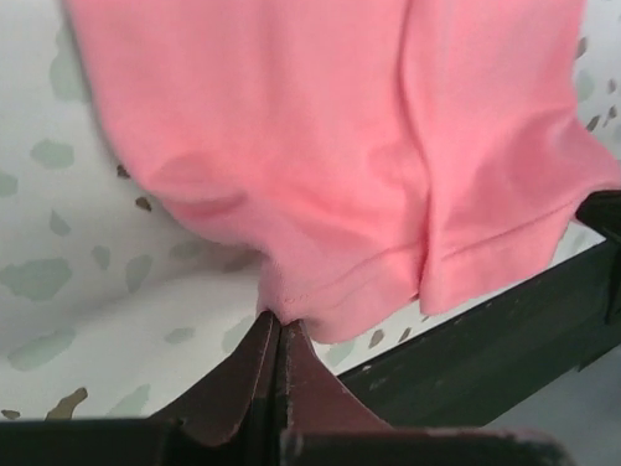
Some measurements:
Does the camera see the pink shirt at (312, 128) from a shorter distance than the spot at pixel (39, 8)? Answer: No.
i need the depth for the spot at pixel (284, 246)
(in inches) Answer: Its depth is about 6.8in.
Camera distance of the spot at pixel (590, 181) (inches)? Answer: 8.1in, roughly.
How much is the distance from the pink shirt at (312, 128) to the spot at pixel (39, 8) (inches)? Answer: Just about 3.4in.
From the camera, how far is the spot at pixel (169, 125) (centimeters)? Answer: Around 14.6cm.
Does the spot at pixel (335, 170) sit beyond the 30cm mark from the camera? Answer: No.
